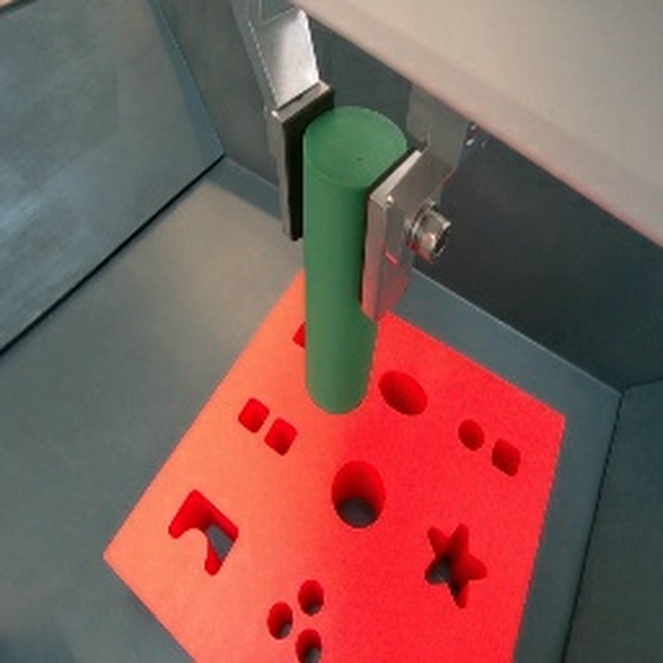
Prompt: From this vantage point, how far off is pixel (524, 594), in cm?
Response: around 23.7 cm

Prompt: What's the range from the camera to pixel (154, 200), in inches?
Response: around 18.8 in

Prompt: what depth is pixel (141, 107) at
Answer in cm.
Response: around 48.0 cm

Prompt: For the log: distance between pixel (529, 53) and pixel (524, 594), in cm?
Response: around 24.6 cm

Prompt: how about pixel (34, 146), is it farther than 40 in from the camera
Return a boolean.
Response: false

